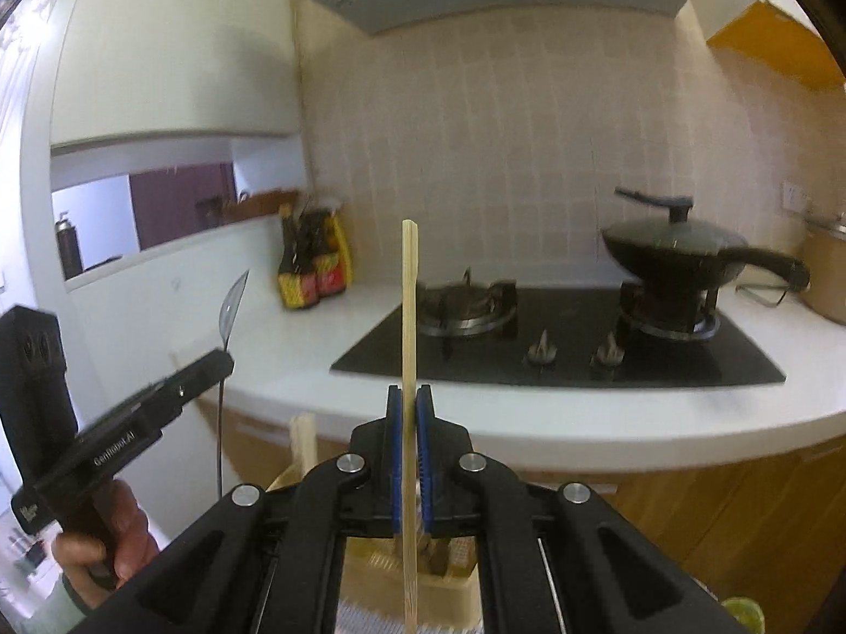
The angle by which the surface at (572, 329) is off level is 1°.
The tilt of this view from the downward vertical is 69°.
